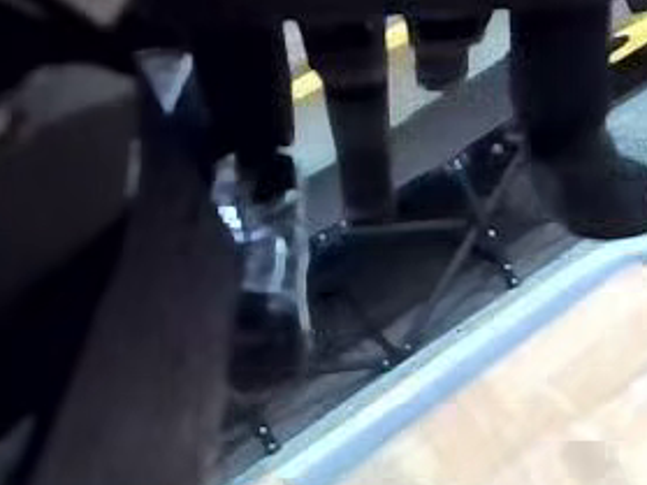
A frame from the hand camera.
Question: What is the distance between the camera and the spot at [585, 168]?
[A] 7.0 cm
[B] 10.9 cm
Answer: B

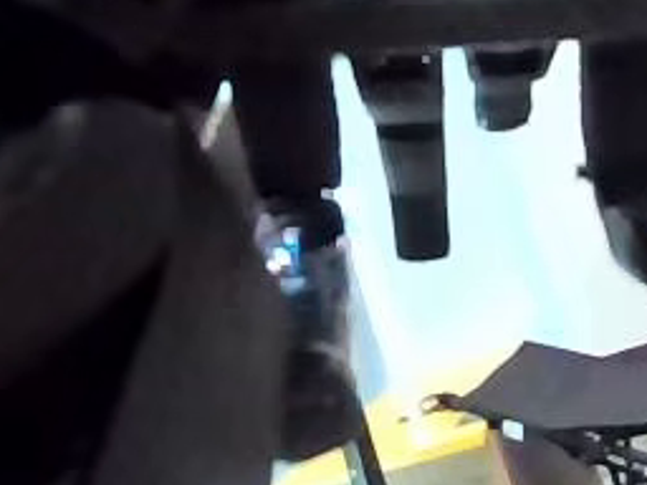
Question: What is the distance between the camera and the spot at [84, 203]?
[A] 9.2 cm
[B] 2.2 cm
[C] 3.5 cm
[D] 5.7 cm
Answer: D

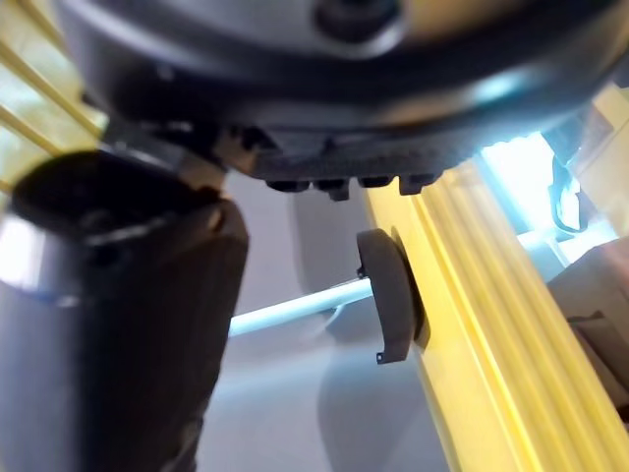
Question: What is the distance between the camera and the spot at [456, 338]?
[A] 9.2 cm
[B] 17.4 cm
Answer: B

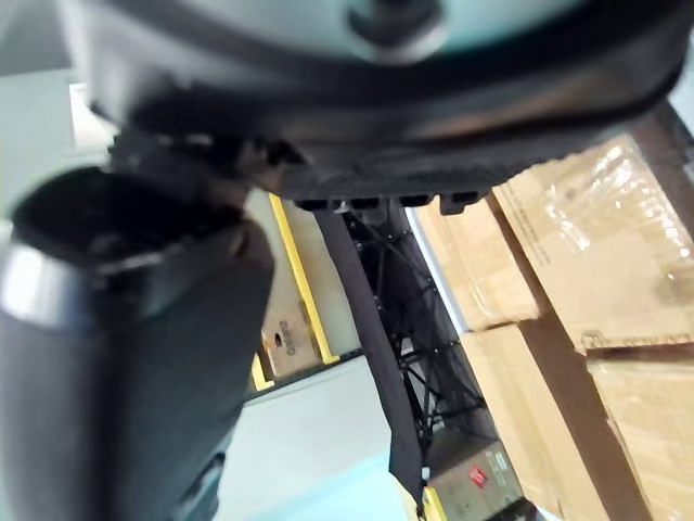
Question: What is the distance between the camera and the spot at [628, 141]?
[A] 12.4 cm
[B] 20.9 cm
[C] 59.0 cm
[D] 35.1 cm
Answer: B

